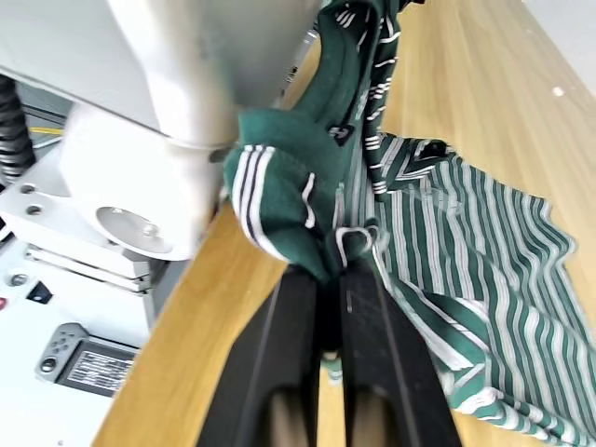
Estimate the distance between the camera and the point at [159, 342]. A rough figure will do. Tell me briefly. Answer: Estimated at 158 mm.
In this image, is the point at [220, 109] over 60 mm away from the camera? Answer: yes
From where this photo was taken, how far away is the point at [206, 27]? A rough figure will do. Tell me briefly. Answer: Somewhere near 108 mm.
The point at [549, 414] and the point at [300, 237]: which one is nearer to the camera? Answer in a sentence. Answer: The point at [300, 237] is closer to the camera.
